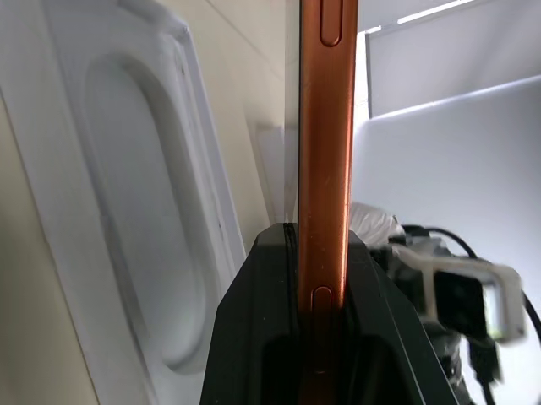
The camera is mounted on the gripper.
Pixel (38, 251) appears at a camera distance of 3.5 inches.
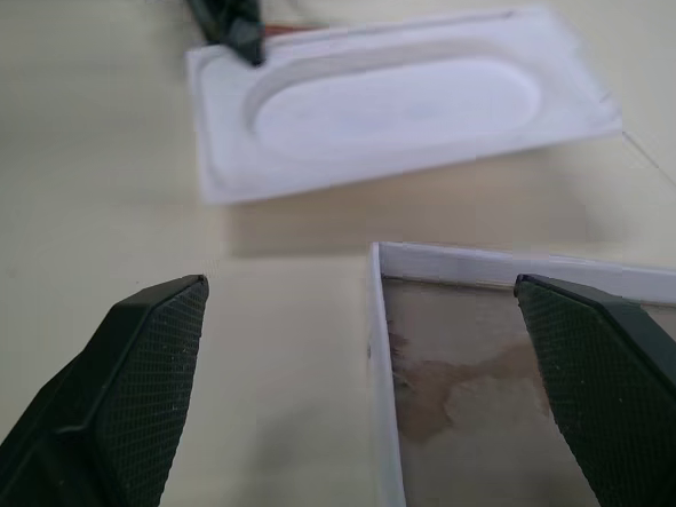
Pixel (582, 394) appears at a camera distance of 3.0 inches.
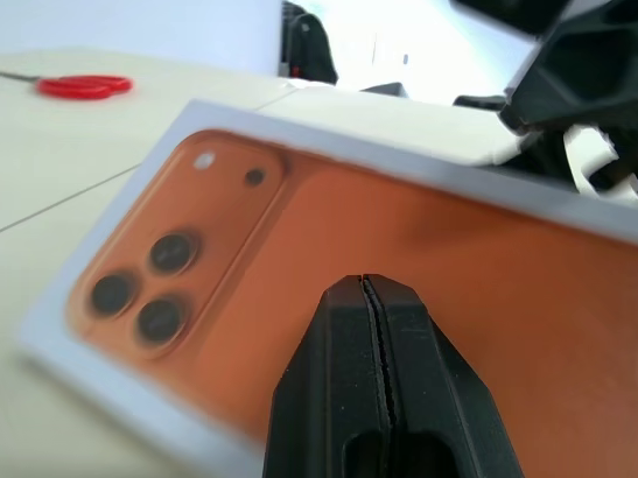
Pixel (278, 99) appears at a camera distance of 21.1 inches.
